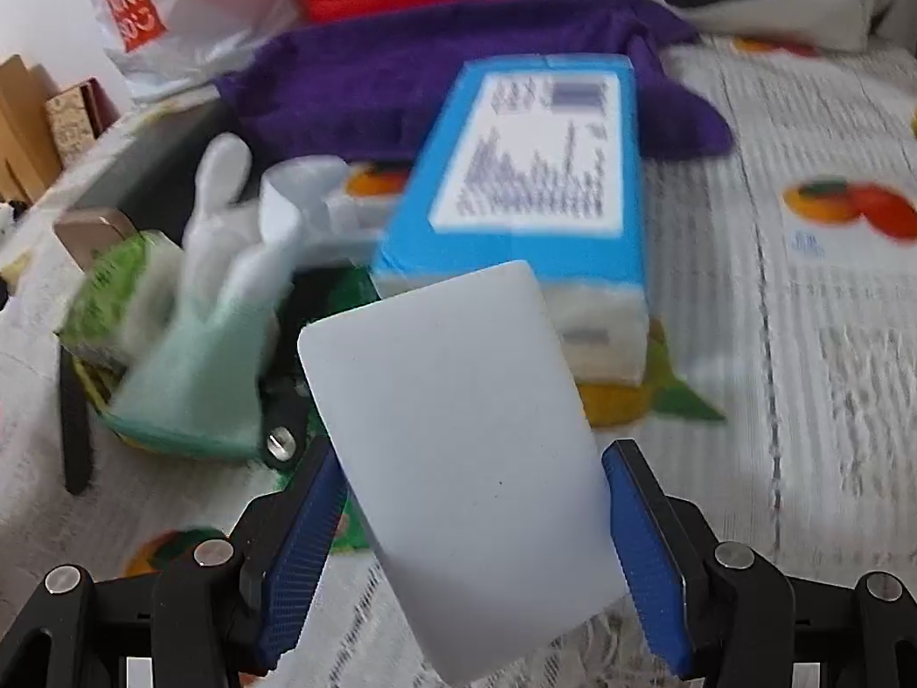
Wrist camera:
1. If the camera faces along -z, as in OpenGL, which would have the larger z coordinate, the mint-and-white glove or the white foam sponge block @ (464, 461)? Answer in JSON.
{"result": "the white foam sponge block"}
2. In a left-right flipped copy of this picture, which side would the white foam sponge block @ (464, 461) be on relative to the mint-and-white glove, right or left? Answer in JSON.
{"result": "left"}
3. If the only one of the white foam sponge block @ (464, 461) and the mint-and-white glove left unmoved is the one nearest the lens, is the mint-and-white glove left unmoved? Answer in JSON.
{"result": "no"}
4. If detections are sorted by top-left-origin y in descending order, which comes first, the mint-and-white glove or the white foam sponge block @ (464, 461)? Answer in JSON.
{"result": "the white foam sponge block"}
5. In OpenGL-style texture coordinates with v = 0 at the bottom of the image, which has the smaller v, the white foam sponge block @ (464, 461) or the mint-and-white glove? Answer in JSON.
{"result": "the white foam sponge block"}
6. Would a gripper nudging the mint-and-white glove straight to the image's closest side edge push it right or left? Answer in JSON.
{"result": "left"}
